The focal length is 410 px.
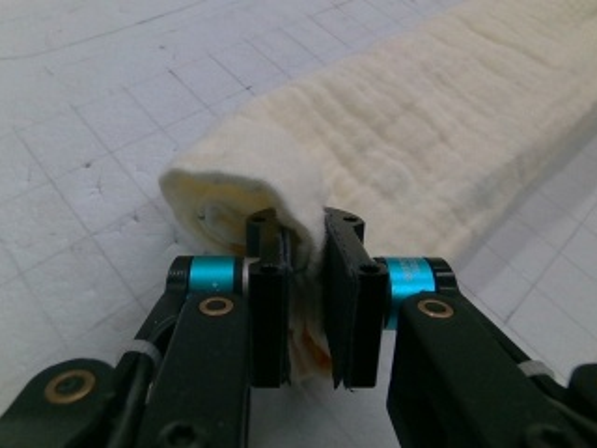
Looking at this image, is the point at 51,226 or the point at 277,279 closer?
the point at 277,279

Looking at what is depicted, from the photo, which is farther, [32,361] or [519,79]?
[519,79]

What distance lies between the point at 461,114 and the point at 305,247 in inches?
4.03

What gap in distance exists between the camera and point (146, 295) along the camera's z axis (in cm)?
10.8

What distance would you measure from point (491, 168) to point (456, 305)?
8.6 cm

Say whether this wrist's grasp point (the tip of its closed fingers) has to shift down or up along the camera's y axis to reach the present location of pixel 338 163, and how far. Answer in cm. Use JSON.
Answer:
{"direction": "up", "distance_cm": 2.6}

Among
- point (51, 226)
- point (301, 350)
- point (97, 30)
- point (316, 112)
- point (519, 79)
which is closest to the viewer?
point (301, 350)

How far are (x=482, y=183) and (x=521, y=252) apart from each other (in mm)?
31

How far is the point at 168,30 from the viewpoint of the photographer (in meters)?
0.17

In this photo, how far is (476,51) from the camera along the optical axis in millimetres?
186

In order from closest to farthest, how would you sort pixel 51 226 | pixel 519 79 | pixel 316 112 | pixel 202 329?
pixel 202 329 → pixel 51 226 → pixel 316 112 → pixel 519 79

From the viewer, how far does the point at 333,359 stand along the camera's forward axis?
0.08 m

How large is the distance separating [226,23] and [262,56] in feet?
0.09

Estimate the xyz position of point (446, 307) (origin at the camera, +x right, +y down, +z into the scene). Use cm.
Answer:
(2.5, 1.4, 7.2)

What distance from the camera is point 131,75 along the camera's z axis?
0.496 feet

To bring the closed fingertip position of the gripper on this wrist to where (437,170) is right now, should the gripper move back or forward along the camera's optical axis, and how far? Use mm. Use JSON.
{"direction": "forward", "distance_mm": 21}

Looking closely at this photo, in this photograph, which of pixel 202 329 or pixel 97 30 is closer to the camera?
pixel 202 329

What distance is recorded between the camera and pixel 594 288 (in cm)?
14.8

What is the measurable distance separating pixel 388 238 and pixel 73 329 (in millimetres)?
87

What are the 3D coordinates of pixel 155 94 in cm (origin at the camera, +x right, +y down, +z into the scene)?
(-5.4, -4.9, 14.9)

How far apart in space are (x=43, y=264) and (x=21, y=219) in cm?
1.7

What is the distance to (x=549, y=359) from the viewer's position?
0.412ft

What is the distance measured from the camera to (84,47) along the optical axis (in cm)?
15.4

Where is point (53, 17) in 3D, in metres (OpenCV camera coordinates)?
(-0.102, -0.086, 0.159)

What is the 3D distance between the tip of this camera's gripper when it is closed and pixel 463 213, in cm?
5.5

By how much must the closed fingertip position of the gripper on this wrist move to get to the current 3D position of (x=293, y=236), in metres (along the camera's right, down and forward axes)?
(0.000, -0.005, -0.021)

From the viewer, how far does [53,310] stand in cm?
10.0
